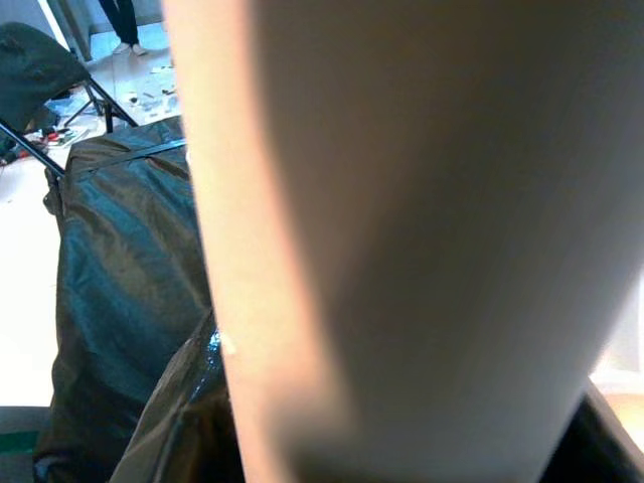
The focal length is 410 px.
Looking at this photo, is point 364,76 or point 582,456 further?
point 582,456

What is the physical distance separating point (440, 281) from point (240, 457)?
4.3 cm

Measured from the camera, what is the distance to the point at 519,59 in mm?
39

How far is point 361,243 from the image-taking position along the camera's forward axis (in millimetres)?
48

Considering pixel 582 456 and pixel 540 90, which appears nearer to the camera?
pixel 540 90

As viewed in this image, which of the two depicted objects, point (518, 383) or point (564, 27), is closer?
point (564, 27)

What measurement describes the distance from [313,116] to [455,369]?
0.126 feet

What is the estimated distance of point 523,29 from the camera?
3.8cm

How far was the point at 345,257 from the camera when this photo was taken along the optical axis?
0.159 feet

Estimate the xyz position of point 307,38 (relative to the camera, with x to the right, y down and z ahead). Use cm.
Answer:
(-0.1, -1.9, 4.0)

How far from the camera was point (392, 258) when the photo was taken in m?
0.048

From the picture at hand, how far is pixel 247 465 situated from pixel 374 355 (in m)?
0.029

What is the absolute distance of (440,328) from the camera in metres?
0.052

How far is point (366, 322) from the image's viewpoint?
0.052 m

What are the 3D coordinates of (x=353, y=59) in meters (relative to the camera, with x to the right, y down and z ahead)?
(0.003, -0.017, 0.040)

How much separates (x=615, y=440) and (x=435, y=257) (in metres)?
0.041

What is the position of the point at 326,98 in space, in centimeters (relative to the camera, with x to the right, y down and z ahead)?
(0.0, -1.4, 4.2)

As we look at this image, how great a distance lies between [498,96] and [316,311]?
32mm

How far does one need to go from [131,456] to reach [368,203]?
0.048 metres

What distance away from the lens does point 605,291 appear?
0.053 m

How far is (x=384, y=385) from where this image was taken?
5.6 cm
